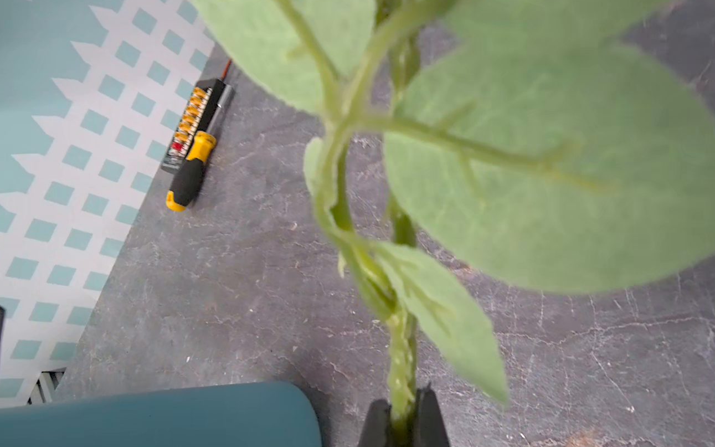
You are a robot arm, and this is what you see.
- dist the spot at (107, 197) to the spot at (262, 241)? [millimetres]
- 439 mm.
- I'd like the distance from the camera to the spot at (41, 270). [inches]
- 26.0 in.
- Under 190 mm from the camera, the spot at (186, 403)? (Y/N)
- N.
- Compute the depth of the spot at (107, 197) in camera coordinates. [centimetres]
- 69.8 cm.
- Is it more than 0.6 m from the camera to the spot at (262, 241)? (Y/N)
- N.
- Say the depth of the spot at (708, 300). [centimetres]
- 17.2 cm.
